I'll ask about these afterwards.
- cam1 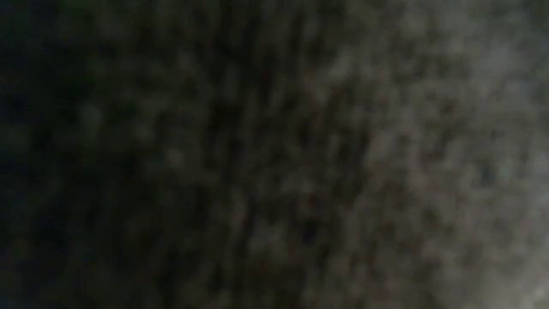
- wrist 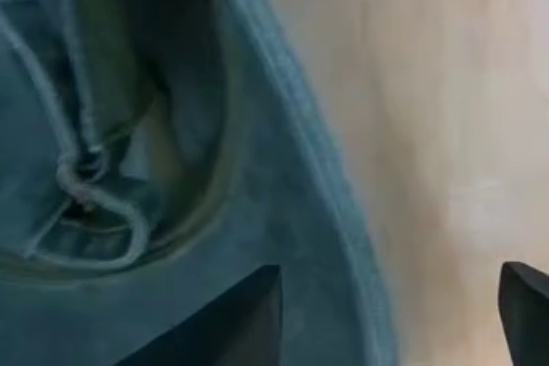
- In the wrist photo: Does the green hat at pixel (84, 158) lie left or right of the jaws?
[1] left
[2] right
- 1
